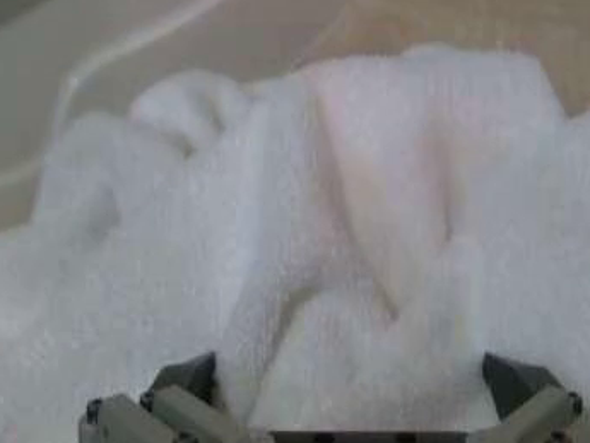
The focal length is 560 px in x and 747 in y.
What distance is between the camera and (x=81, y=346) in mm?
246

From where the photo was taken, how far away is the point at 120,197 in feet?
0.93

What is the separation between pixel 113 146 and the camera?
295 mm

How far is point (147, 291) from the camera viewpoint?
0.25 meters

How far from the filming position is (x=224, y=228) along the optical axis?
0.792 ft

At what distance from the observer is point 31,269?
10.97 inches

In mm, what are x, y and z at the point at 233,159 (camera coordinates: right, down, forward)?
(-27, -21, 249)

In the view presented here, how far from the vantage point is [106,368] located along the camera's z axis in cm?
23.8

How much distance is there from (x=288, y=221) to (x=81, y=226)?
0.12 m

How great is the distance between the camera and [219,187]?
0.25 metres

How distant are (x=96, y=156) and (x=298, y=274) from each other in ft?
0.45

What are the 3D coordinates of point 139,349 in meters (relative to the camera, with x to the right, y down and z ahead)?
(-0.065, 0.040, 0.239)

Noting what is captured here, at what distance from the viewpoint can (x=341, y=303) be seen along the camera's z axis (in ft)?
0.69

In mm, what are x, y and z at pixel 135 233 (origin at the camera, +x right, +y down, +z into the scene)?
(-73, 4, 258)

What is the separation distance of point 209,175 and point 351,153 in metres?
0.07
